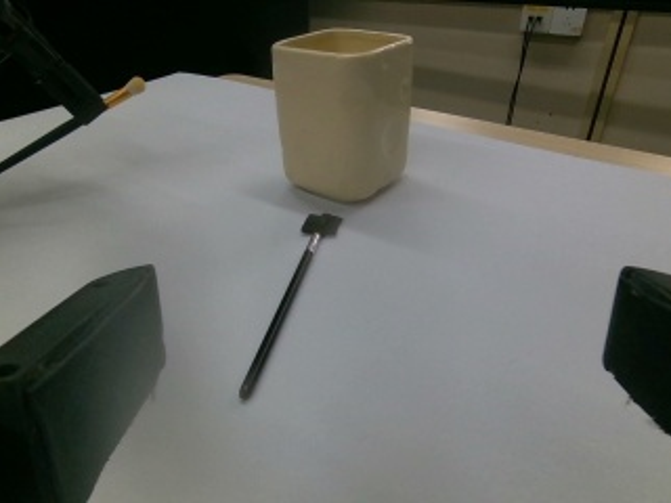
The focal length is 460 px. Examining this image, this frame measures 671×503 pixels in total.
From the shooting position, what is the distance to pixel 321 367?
0.728 feet

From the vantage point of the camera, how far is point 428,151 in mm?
429

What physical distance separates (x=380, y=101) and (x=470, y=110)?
135.0 cm

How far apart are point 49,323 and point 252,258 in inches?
9.10

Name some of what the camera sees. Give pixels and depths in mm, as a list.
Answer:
- cup (344, 112): 303 mm
- black brush (286, 304): 255 mm

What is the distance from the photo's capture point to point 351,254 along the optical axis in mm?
299

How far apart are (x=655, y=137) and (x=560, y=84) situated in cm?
30.5

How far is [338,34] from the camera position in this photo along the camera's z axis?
359 millimetres

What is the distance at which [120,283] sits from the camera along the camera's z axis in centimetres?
8.1

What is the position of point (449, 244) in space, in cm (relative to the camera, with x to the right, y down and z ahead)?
(7.6, -0.5, 30.3)

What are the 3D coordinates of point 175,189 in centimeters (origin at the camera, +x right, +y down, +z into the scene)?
(-13.4, -5.2, 38.3)

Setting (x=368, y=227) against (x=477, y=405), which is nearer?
(x=477, y=405)

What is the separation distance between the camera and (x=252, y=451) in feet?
0.613

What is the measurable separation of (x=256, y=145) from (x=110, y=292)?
398 millimetres

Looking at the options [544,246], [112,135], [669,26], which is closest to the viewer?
[544,246]

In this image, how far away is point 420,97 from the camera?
1618 millimetres

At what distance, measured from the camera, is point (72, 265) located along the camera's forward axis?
0.982ft
